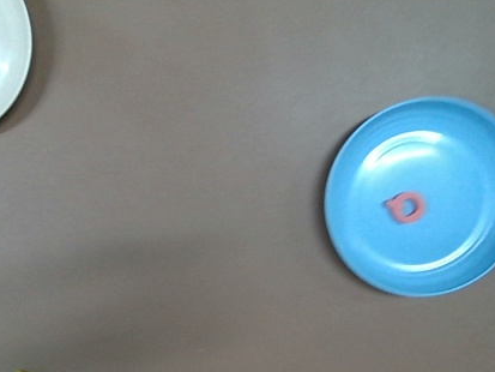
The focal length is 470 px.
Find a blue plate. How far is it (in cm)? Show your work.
Pixel: (428, 192)
Edge pixels: (427, 97), (427, 295)
Span in the image = 295 - 97 = 198 px
Physical span ≈ 19.8 cm
Depth = focal length * physical span / span in the image = 470 * 19.8 / 198 = 47.0 cm
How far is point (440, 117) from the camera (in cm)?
45.9
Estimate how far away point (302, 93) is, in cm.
47.5
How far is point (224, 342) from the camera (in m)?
0.519
